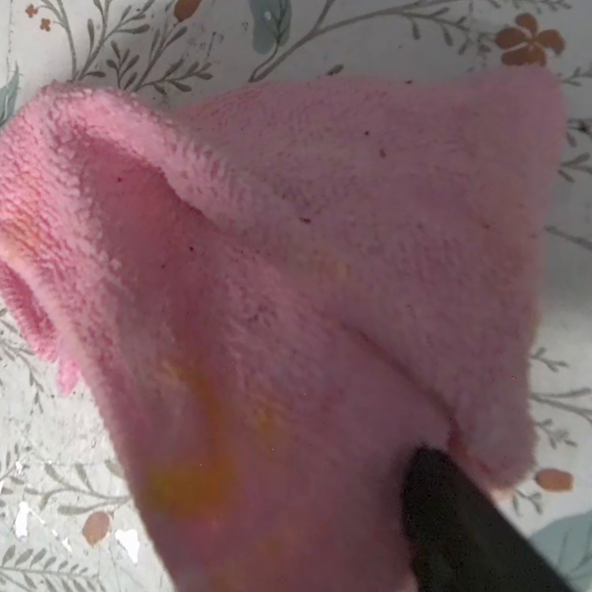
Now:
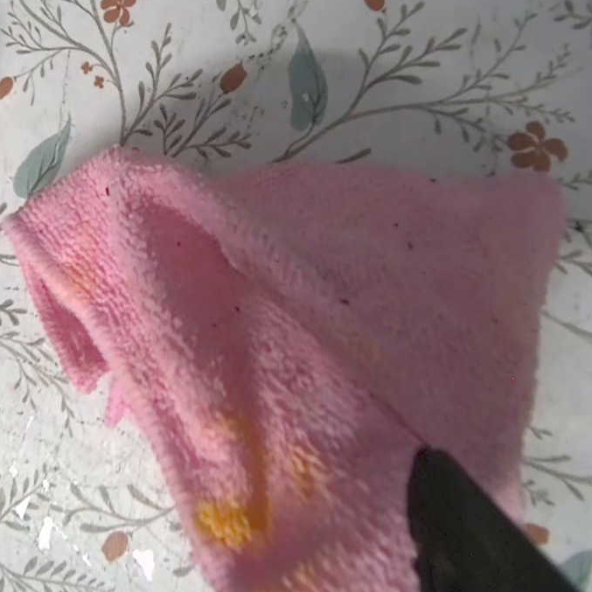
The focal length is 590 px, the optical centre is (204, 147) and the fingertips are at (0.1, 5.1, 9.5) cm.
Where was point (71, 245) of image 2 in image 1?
[11, 199]
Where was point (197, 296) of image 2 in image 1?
[140, 234]
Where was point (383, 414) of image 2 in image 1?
[356, 346]
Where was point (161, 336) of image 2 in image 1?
[99, 281]
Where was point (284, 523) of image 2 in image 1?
[246, 482]
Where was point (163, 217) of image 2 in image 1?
[100, 150]
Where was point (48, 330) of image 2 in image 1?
[7, 298]
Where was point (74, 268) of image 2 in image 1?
[16, 224]
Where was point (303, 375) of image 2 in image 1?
[265, 312]
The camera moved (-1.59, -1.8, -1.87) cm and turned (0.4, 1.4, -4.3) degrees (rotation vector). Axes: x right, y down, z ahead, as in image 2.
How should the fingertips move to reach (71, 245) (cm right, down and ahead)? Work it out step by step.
Match in image 1: (11, 199)
Lens distortion: small
Corrected for the turn = (11, 199) rotated by (-0.4, -1.4, 4.3) degrees = (-9, 188)
Shift in x = -9 − 71 = -80 px
Pixels from centre = -9 − 204 = -213 px
Depth = (focal length × move right − pixels from centre × move ahead) / shift = (590 × (-1.59) − (-213) × (-1.87)) / (-80) = (-938.1 − 398.31) / (-80) = -1336.41 / (-80) = 16.7 cm
Right of the camera ≈ -3.8 cm
Down from the camera ≈ 2.6 cm
From the fingertips = (right, down, depth) − fingertips = (-3.8, 2.6, 16.7) − (0.1, 5.1, 9.5) = (-3.9, -2.5, 7.2) cm
Between the fingers? no
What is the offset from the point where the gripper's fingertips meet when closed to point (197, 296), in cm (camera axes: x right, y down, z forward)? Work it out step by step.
Match in image 1: (140, 234)
Lens distortion: small
Corrected for the turn = (140, 234) rotated by (-0.4, -1.4, 4.3) degrees = (119, 233)
Shift in x = 119 − 197 = -78 px
Pixels from centre = 119 − 204 = -85 px
Depth = (focal length × move right − pixels from centre × move ahead) / shift = (590 × (-1.59) − (-85) × (-1.87)) / (-78) = (-938.1 − 158.95) / (-78) = -1097.05 / (-78) = 14.1 cm
Right of the camera ≈ -0.2 cm
Down from the camera ≈ 3.3 cm
From the fingertips = (right, down, depth) − fingertips = (-0.2, 3.3, 14.1) − (0.1, 5.1, 9.5) = (-0.3, -1.8, 4.6) cm
Between the fingers? no
